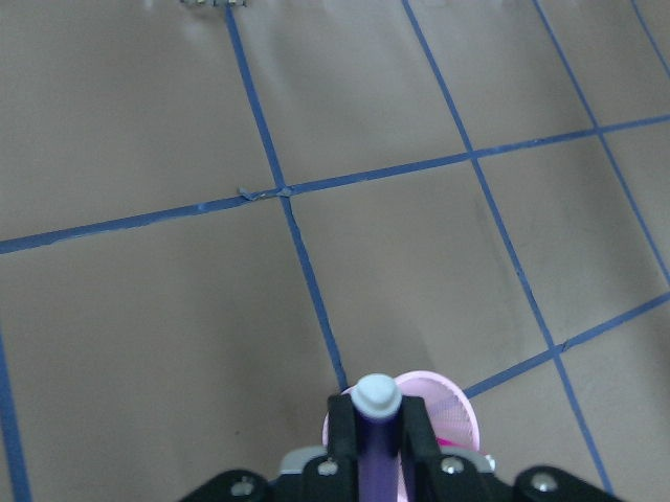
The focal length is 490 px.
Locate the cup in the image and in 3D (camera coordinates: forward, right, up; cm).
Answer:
(449, 417), at (38.2, 8.8, -13.0)

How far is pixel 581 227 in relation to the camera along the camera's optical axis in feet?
2.002

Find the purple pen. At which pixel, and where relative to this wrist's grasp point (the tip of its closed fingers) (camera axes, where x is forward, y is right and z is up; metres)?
(373,439), offset (-0.026, -0.003, 0.006)

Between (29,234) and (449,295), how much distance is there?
38.3 cm

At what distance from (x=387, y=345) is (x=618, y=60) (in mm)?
624

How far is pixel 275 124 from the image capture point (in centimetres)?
49.0

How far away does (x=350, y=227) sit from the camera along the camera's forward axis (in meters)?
0.486

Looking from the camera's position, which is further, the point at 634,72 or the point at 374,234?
the point at 634,72

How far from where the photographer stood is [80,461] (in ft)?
1.130

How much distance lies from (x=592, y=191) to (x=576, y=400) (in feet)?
0.905

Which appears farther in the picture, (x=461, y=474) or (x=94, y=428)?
(x=94, y=428)

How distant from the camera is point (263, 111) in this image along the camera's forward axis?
1.605 ft

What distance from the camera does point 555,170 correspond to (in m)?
0.623

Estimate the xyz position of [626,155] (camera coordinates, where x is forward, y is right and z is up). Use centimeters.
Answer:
(68.9, 41.1, 13.9)

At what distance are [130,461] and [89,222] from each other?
19.0cm

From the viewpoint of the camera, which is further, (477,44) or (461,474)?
(477,44)

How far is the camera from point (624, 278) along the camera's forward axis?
611 mm

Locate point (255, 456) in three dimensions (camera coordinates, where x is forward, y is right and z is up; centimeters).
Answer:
(38.9, -6.6, -16.3)

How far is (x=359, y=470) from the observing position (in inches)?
4.36
